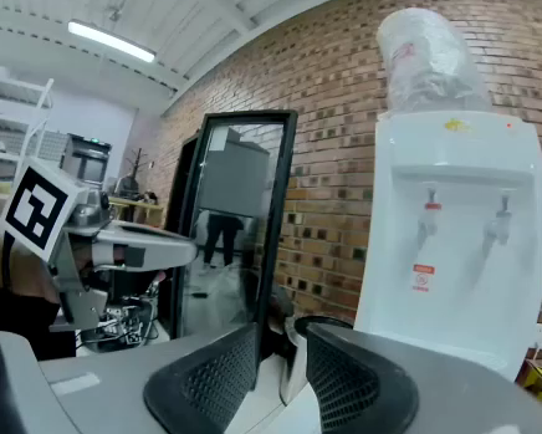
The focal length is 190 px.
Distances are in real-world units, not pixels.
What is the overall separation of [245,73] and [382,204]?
68.44 inches

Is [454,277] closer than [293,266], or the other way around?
[454,277]

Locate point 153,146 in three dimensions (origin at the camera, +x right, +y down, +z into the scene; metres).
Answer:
(-2.108, -1.298, 3.023)

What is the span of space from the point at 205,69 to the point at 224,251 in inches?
103.91

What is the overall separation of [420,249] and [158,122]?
13.758 feet

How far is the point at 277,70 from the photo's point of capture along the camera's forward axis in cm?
117.0

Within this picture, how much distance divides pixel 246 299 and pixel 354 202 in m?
0.553

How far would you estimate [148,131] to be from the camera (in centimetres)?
313.3

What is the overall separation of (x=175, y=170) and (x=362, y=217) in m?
1.011

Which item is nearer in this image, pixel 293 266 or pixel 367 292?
pixel 367 292

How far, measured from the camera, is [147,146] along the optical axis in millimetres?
3121

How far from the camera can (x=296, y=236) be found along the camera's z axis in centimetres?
86.7

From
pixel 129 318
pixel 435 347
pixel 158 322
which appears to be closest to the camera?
pixel 435 347

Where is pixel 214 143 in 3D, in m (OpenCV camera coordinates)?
(-0.227, -0.296, 0.723)

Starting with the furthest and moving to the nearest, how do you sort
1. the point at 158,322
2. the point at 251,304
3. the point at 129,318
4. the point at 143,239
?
the point at 158,322
the point at 129,318
the point at 251,304
the point at 143,239

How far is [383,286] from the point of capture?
26.8 centimetres

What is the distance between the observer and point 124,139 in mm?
3102

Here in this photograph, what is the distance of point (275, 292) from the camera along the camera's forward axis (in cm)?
78.8

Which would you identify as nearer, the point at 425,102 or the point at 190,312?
the point at 425,102

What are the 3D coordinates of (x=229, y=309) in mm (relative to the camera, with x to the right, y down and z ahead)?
(-150, 322, 608)

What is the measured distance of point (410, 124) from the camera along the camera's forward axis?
25.9cm

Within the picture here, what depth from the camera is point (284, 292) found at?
0.797m

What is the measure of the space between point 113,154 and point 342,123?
13.408 feet
